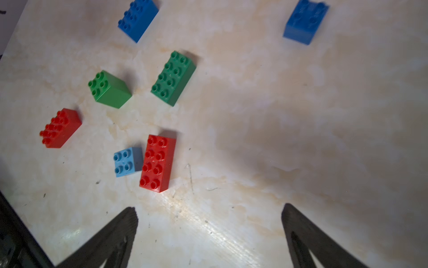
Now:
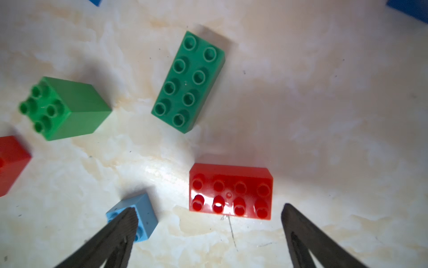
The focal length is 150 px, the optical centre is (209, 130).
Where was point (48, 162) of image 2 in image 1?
[89, 126]
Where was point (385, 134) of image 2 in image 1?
[290, 108]
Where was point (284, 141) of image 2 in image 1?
[227, 113]
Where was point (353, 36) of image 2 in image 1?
[266, 52]
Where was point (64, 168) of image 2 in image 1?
[97, 130]
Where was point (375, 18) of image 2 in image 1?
[278, 43]
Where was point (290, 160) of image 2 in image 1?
[231, 125]
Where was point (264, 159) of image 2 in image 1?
[215, 125]
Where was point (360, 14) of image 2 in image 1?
[269, 41]
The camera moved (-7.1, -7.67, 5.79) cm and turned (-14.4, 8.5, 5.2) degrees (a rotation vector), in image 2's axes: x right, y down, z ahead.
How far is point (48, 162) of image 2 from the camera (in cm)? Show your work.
In image 1: (89, 126)
Lens distortion: small
With the camera's turn undone = (89, 126) rotated by (14.4, -8.5, -5.2) degrees = (40, 98)
Shift in y = 98 − 162 = -64 px
Pixels from centre = 98 − 130 = -32 px
Depth = (focal length × move down − pixels from centre × move ahead) / shift = (150 × (-7.67) − (-32) × 5.79) / (-64) = (-1150.5 − (-185.28)) / (-64) = -965.22 / (-64) = 15.1 cm
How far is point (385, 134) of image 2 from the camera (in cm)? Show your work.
In image 1: (290, 108)
Lens distortion: small
With the camera's turn undone = (290, 108) rotated by (14.4, -8.5, -5.2) degrees = (264, 63)
Shift in x = 264 − 385 = -121 px
Pixels from centre = 264 − 209 = 55 px
Depth = (focal length × move right − pixels from centre × move ahead) / shift = (150 × (-7.1) − 55 × 5.79) / (-121) = (-1065 − 318.45) / (-121) = -1383.45 / (-121) = 11.4 cm
